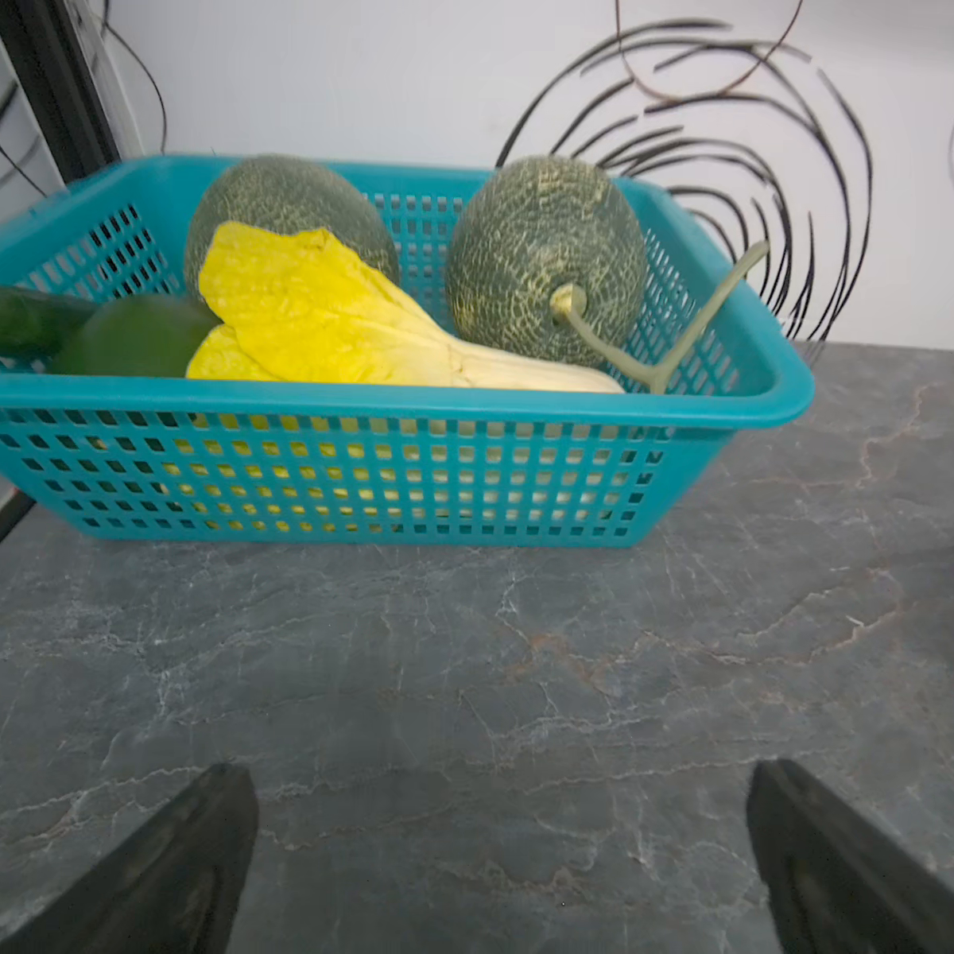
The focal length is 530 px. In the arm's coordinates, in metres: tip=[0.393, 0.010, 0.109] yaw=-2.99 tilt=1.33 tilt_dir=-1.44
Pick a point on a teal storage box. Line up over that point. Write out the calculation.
Teal storage box: pixel (151, 459)
Where the gripper would land: (475, 933)
Offset right in the picture ≈ -0.131 m
Offset up in the picture ≈ 0.122 m
Picture right, in the arm's axes = (cos(yaw), sin(yaw)) = (cos(-2.99), sin(-2.99)) = (-0.989, -0.151)
Picture up, in the arm's axes = (-sin(yaw), cos(yaw)) = (0.151, -0.989)
Move = offset right × picture right + offset up × picture up = -0.131 × (-0.989, -0.151) + 0.122 × (0.151, -0.989) = (0.148, -0.101) m
Goal = tip + move = (0.393, 0.010) + (0.148, -0.101) = (0.541, -0.091) m
Length of the move = √(0.148² + (-0.101)²) = 0.179 m
Lined up before the move (within 0.02 m)? 0.179 ≥ 0.02, so no
